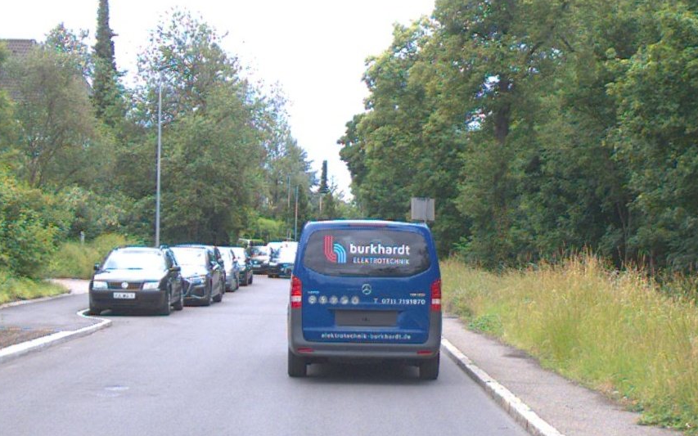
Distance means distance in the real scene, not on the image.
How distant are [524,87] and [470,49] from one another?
2.87 meters

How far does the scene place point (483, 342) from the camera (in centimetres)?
2193

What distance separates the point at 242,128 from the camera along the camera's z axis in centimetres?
7026

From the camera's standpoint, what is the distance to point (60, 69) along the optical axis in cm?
5100

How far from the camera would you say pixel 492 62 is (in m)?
47.0

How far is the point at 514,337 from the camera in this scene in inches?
867

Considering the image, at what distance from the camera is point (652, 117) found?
101ft

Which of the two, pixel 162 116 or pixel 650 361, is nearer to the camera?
pixel 650 361

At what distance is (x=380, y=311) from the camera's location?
14.9 metres

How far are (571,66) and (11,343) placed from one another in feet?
97.8

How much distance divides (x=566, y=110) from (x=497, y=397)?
3911 centimetres

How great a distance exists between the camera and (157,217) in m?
70.0

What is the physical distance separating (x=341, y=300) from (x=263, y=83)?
61449mm

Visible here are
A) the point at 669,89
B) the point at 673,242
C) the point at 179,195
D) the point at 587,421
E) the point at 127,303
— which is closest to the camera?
the point at 587,421

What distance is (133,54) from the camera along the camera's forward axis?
7176 cm

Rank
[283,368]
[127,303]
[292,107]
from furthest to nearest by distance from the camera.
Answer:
[292,107]
[127,303]
[283,368]

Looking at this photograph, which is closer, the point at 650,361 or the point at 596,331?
the point at 650,361

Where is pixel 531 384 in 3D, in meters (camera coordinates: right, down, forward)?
(2.09, 1.81, 15.03)

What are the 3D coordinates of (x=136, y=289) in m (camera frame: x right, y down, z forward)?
(-4.54, 1.47, 28.43)

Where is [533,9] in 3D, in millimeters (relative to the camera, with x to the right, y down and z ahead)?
(6122, -6556, 43576)

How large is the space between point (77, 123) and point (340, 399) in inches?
1522

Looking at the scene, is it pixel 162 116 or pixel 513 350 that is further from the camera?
pixel 162 116

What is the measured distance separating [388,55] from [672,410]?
6723 centimetres
